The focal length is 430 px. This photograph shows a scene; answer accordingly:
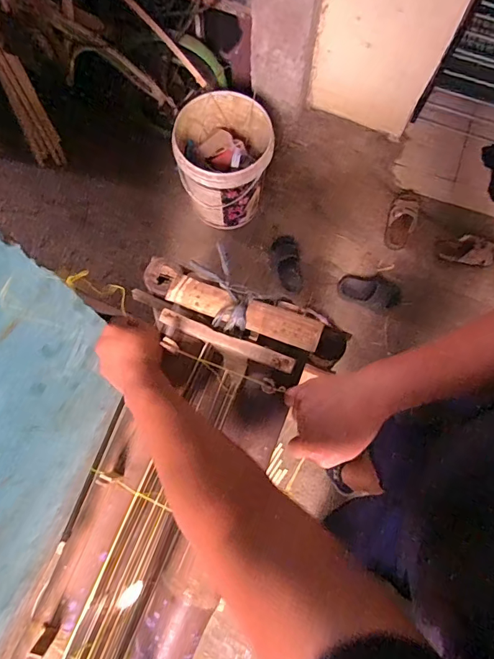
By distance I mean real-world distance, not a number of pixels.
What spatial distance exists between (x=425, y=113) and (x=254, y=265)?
3.230 feet

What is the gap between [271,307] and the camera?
1.867 ft

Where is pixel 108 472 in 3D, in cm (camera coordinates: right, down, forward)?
(-17.5, 18.0, 53.6)

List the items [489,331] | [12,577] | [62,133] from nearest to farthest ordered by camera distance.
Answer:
1. [489,331]
2. [12,577]
3. [62,133]

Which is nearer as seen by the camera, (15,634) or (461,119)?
(15,634)

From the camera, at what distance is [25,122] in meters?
1.55

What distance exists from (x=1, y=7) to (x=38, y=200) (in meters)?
0.58

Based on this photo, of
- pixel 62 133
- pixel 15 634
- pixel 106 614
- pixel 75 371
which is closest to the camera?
pixel 106 614

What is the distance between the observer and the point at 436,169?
5.618 ft

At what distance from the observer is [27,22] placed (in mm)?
1293

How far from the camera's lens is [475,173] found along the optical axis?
1730 millimetres

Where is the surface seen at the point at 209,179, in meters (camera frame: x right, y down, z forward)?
(-0.113, -0.453, 1.281)

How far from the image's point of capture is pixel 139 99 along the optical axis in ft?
4.97

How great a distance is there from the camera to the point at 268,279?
1535 mm

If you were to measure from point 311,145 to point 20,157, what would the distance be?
3.712 feet

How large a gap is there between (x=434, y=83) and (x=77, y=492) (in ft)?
6.42

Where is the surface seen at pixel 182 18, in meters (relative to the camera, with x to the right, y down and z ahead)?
(-0.209, -1.005, 1.366)

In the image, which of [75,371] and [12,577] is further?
[12,577]

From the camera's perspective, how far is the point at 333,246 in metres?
1.60

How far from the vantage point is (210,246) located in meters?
1.58

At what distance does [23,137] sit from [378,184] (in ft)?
4.47

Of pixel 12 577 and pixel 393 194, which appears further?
pixel 393 194

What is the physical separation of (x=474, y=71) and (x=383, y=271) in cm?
84.8
